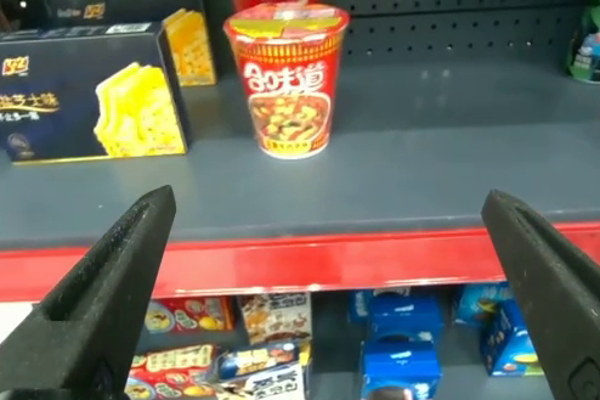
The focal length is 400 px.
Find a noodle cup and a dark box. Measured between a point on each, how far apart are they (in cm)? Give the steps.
Noodle cup: at (288, 79), depth ≈ 29.1 cm
Dark box: at (68, 90), depth ≈ 31.2 cm
Offset across the image ≈ 17.1 cm
Depth offset = 31.2 − 29.1 = 2.1 cm
Distance = √(offset across the image² + depth offset²) = √(17.1² + 2.1²) = 17.2 cm
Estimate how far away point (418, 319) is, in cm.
55.1
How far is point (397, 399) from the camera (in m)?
0.534
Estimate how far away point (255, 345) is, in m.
0.501
